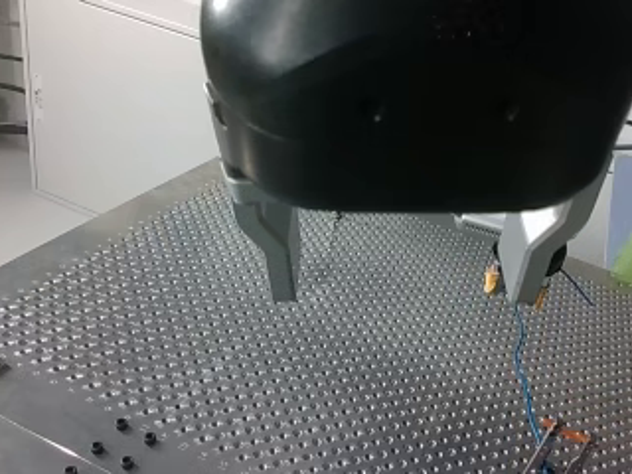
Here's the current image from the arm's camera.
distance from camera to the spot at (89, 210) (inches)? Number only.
82.5

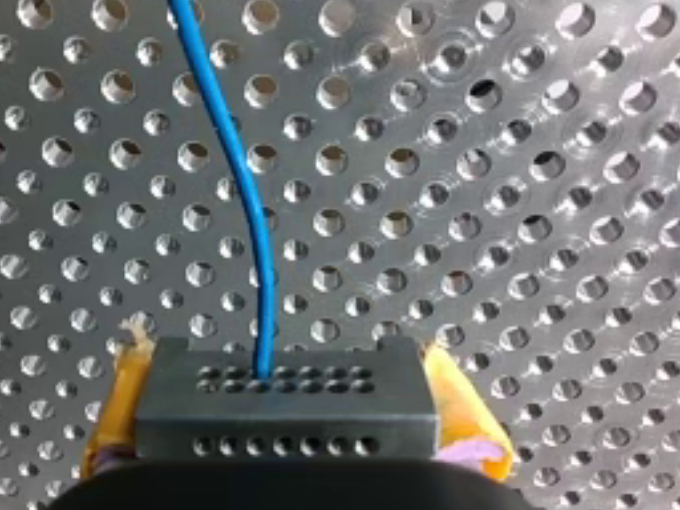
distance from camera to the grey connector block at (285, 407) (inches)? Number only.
4.6

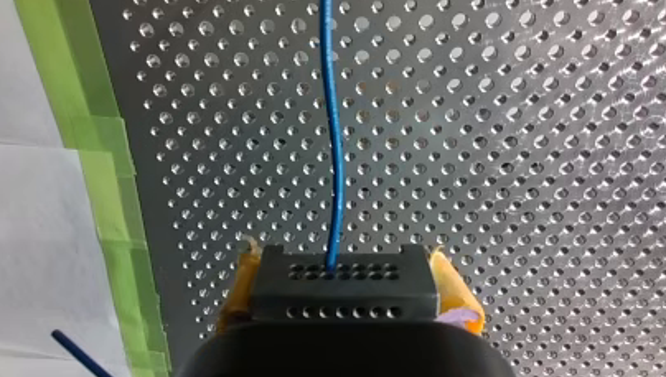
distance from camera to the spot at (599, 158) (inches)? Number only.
13.5

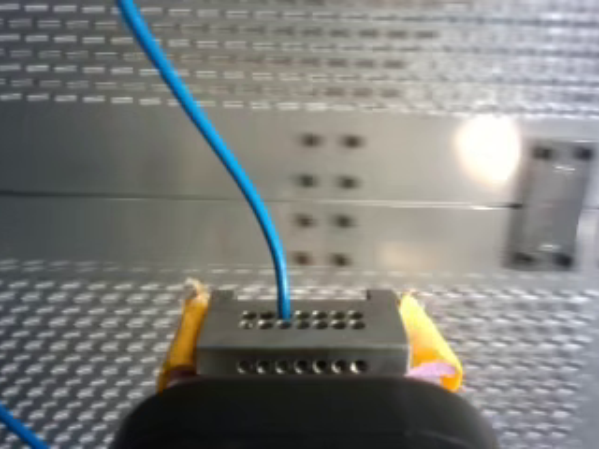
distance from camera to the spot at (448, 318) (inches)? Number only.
17.5

